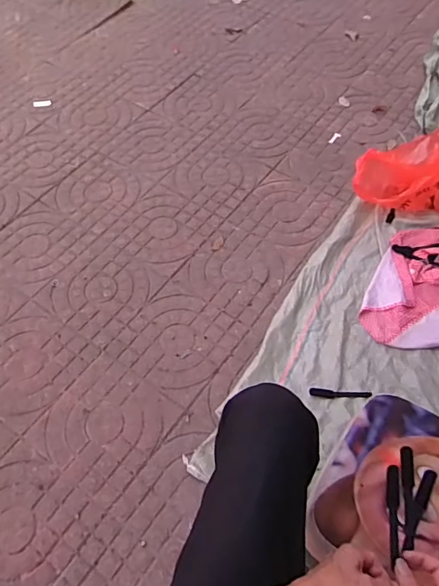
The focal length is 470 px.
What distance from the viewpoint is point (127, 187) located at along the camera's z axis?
139.3 centimetres

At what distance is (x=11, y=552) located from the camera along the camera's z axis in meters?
0.89

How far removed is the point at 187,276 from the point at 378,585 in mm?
837

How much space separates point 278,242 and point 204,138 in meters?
0.47

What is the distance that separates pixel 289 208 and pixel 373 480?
0.84 metres

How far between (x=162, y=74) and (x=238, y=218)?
2.414ft

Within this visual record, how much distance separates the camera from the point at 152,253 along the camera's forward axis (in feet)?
4.14

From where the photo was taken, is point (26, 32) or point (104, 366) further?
point (26, 32)

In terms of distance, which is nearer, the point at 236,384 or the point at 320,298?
the point at 236,384

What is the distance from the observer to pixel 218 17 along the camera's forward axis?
1912 mm

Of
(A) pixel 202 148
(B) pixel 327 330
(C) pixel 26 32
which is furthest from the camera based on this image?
(C) pixel 26 32

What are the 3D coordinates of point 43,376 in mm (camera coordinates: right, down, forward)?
(-405, 192, 1073)

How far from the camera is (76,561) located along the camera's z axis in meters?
0.88

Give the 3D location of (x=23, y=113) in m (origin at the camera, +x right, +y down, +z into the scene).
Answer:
(-0.667, -0.611, 1.591)

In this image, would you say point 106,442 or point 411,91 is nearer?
point 106,442

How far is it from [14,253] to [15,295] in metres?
0.14

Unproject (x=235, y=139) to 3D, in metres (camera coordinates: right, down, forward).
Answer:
(0.052, -0.494, 1.505)

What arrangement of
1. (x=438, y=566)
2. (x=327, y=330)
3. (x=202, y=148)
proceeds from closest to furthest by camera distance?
1. (x=438, y=566)
2. (x=327, y=330)
3. (x=202, y=148)

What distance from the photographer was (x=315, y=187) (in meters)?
1.40

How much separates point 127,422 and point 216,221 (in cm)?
60.3

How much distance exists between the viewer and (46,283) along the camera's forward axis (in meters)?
1.22

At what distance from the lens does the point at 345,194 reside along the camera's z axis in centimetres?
138.2

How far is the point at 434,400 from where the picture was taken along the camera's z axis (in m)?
1.06
